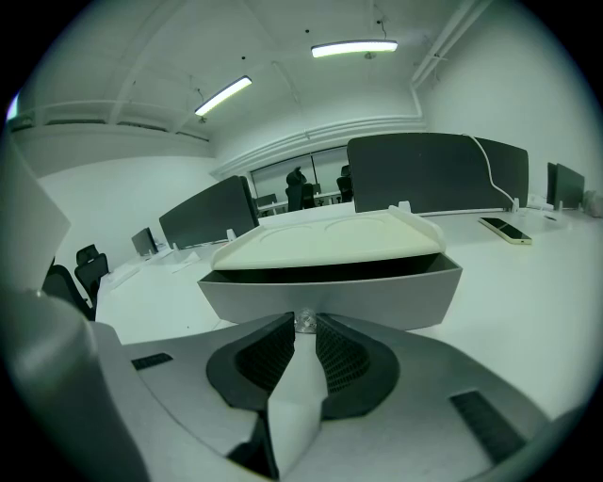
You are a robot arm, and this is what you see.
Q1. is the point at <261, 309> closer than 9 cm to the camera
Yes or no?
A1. No

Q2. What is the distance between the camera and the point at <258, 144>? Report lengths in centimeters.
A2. Approximately 307.1 cm

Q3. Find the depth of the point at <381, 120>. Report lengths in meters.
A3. Approximately 2.030 m

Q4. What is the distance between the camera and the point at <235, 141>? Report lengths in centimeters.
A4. Approximately 312.4 cm

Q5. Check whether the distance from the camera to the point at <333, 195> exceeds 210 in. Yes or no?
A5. No

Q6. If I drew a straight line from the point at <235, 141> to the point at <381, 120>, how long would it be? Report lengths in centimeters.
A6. Approximately 354.2 cm

